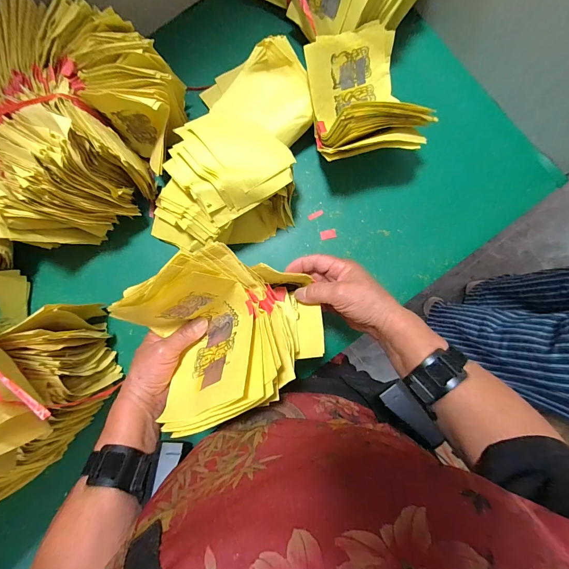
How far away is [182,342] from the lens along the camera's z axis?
0.360m

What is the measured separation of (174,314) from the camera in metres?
0.349

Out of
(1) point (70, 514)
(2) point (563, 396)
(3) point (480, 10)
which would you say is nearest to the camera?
(1) point (70, 514)

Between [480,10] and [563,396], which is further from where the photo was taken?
[563,396]

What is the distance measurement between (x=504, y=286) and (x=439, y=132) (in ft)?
2.299

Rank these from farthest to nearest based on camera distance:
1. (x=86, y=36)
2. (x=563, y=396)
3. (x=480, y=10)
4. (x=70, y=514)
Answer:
(x=563, y=396)
(x=480, y=10)
(x=86, y=36)
(x=70, y=514)

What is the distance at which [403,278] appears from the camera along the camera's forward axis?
48.4cm

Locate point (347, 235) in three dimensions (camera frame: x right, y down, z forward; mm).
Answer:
(100, -77, 489)

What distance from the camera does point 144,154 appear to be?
0.471 metres

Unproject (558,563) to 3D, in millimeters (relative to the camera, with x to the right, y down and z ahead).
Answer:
(125, 127, 144)

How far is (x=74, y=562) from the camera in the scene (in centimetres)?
25.1

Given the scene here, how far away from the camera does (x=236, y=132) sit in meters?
0.414

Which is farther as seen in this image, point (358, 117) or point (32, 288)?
point (32, 288)

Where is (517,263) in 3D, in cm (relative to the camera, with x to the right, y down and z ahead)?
(95.4, -8.6, 127.9)

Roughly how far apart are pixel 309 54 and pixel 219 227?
0.253 metres

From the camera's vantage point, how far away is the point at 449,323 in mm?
999

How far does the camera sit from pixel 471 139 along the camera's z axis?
1.632ft

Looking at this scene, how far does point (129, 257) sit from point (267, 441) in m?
0.385

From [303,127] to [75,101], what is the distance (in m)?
0.290

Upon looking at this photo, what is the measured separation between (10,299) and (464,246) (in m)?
0.682

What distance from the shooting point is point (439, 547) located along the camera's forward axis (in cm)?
14.1

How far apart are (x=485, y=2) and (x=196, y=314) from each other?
58.7 centimetres

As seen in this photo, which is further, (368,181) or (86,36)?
(368,181)
